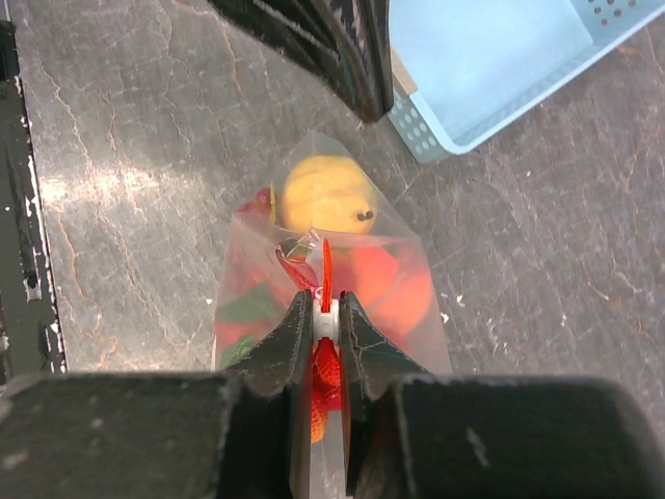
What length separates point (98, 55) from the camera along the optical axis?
0.356m

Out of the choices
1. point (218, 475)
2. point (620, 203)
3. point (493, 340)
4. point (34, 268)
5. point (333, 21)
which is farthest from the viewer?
point (620, 203)

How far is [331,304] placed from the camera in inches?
5.16

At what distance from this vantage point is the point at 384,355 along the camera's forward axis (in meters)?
0.089

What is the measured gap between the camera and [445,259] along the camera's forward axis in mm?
416

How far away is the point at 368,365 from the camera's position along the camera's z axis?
8.2cm

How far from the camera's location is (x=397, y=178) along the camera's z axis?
16.09 inches

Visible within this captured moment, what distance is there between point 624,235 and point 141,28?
1.810 ft

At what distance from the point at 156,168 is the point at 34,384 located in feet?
1.195

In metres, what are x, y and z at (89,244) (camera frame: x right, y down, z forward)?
(-0.211, -0.005, 0.350)

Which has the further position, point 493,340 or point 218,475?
point 493,340

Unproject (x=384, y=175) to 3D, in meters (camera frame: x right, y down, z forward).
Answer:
(0.053, -0.076, 0.406)

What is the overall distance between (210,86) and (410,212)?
22.7 centimetres

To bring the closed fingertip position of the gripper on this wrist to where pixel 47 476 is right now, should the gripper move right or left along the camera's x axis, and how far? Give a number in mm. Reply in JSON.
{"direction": "left", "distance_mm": 19}

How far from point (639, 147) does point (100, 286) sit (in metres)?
0.596

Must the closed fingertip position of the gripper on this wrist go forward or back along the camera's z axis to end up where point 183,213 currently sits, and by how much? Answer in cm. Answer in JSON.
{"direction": "forward", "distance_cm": 21.7}

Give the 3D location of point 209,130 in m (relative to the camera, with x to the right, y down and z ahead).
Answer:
(-0.114, -0.111, 0.373)

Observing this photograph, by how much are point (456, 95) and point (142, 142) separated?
1.027ft

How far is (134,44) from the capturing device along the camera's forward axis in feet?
1.191

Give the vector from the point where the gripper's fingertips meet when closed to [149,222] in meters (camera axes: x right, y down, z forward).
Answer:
(-0.161, -0.042, 0.210)

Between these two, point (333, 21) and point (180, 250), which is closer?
point (333, 21)

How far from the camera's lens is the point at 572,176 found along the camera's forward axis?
1.481ft

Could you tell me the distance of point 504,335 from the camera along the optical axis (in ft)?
1.400

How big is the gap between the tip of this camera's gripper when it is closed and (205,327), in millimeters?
250

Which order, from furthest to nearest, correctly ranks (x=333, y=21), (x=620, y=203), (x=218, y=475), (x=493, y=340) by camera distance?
(x=620, y=203)
(x=493, y=340)
(x=333, y=21)
(x=218, y=475)

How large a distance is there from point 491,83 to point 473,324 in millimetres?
257
